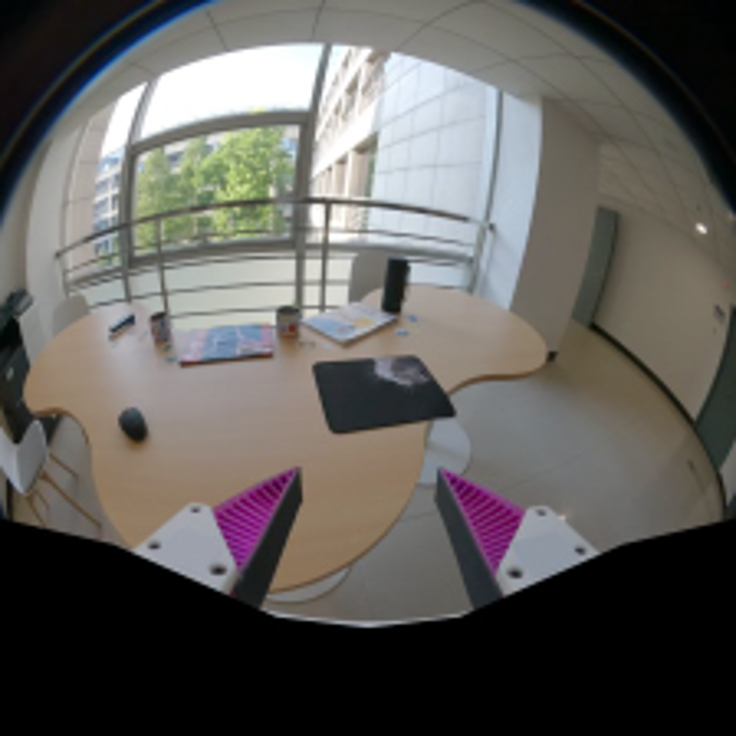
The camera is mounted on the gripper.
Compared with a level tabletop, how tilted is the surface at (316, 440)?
About 0 deg
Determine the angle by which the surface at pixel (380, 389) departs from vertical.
About 90 deg
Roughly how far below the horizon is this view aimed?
About 34 deg
